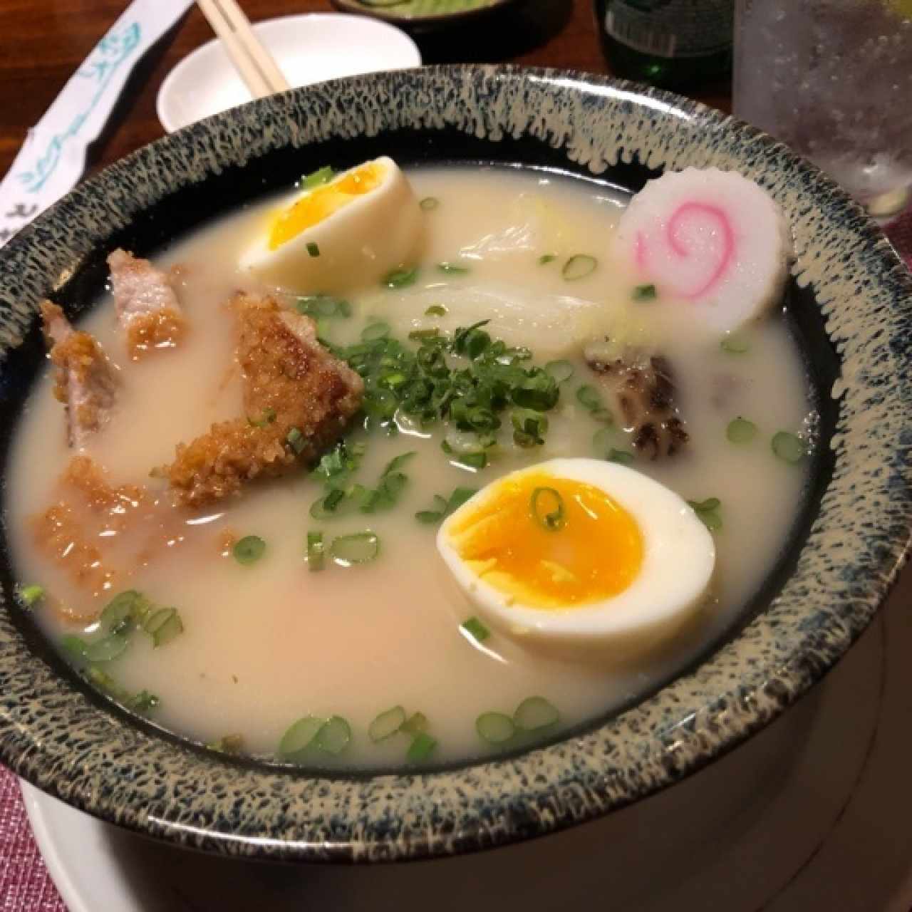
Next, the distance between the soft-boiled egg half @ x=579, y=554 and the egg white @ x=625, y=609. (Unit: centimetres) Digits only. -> 1.7
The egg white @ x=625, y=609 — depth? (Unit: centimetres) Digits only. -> 27.0
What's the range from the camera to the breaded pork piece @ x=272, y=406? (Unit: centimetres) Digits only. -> 31.9
